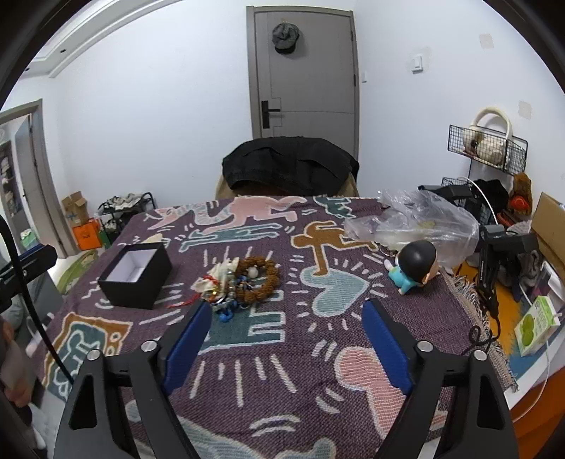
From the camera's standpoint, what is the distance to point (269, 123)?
5.095ft

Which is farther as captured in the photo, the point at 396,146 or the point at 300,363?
the point at 396,146

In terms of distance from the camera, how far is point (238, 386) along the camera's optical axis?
20.5 centimetres

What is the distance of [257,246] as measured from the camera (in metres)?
0.444

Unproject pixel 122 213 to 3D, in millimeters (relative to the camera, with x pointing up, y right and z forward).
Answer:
(280, -1559, 1632)

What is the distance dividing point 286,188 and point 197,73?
4.781ft

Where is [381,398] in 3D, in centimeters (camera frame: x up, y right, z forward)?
(-17.2, 10.5, 17.8)

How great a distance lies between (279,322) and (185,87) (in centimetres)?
189.5

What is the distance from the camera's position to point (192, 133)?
153.4cm

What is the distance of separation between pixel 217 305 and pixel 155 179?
1.906 metres

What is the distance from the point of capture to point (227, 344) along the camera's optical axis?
0.252 metres

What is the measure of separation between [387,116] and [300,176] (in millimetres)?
922

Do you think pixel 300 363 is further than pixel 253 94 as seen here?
No

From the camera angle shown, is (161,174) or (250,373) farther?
(161,174)

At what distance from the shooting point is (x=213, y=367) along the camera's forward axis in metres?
0.224

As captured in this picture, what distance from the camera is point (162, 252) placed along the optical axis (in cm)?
35.7

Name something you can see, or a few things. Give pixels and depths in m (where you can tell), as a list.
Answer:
- crumpled clear plastic bag (413,220)
- black garment (290,165): 0.751 m
- brown bead bracelet (260,279)
- juice carton (535,327)

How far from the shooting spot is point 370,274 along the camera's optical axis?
0.355 meters
